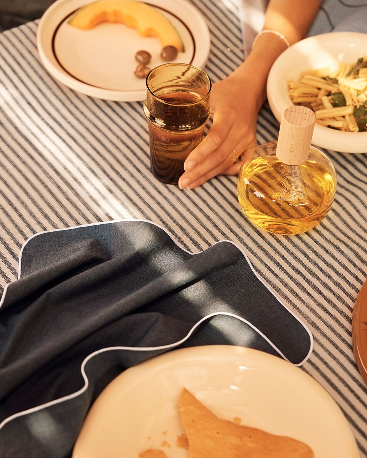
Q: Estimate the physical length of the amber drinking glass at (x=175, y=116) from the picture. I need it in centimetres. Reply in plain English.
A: Best guess, 13.2 cm.
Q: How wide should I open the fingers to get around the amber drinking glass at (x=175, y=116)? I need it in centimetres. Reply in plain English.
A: 7.0 cm
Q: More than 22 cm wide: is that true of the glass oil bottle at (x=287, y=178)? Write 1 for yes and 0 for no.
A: 0
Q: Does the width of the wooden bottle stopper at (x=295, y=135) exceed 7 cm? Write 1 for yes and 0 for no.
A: 0
